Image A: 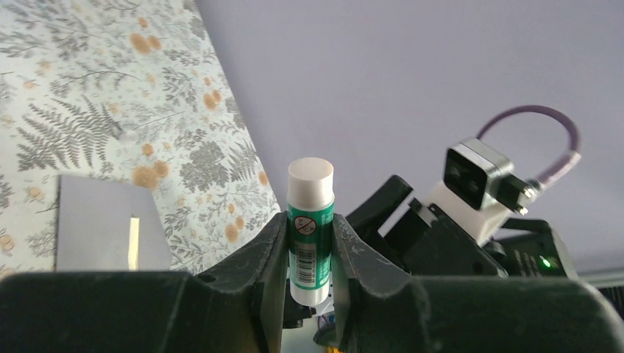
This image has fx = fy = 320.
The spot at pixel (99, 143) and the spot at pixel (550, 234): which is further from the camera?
The spot at pixel (99, 143)
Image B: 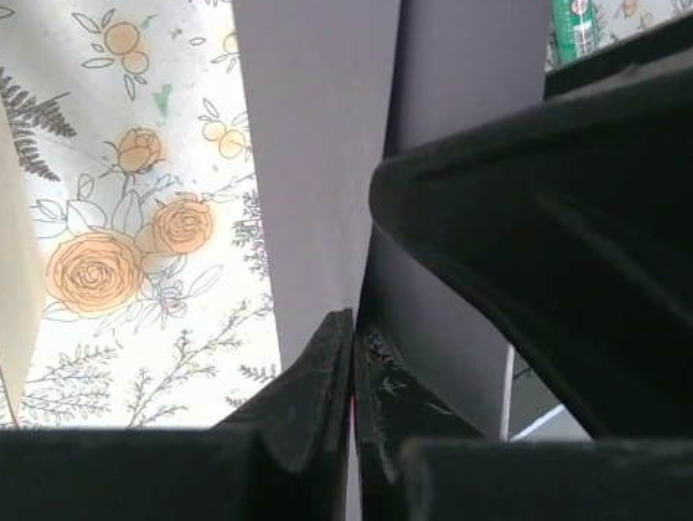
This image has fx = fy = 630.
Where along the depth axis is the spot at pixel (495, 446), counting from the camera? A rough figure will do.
Around 3 centimetres
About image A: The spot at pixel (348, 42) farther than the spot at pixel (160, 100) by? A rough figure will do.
Around 15 centimetres
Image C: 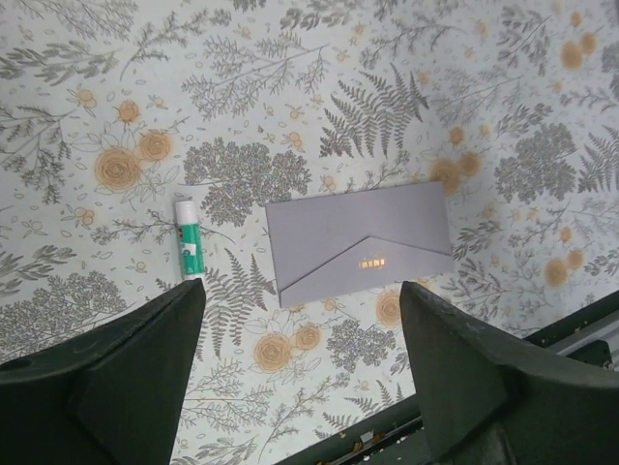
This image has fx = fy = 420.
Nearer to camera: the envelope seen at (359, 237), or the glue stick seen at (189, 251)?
The glue stick
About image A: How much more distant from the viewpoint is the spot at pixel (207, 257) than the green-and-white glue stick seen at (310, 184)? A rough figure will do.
Around 48 centimetres
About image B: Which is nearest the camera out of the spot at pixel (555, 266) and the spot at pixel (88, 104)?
The spot at pixel (555, 266)
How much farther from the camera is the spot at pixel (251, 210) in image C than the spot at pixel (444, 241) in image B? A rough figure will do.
33 centimetres
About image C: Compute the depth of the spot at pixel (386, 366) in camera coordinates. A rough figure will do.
Around 48 centimetres
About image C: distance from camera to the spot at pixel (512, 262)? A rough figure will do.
Around 54 centimetres
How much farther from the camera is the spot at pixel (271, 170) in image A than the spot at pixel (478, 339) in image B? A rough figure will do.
78 centimetres
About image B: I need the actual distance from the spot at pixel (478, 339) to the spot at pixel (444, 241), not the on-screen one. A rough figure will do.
Around 2 centimetres
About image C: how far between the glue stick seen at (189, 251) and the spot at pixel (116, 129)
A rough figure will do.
Around 13 centimetres
